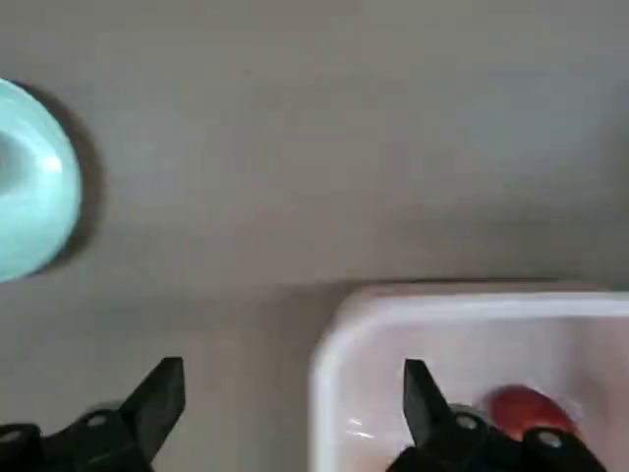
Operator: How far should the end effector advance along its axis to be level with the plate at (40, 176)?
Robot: 0.227 meters
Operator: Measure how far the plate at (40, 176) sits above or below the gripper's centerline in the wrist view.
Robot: 0.087 meters up
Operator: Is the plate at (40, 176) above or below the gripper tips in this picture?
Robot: above
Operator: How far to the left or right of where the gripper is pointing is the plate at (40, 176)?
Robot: 0.269 meters to the left
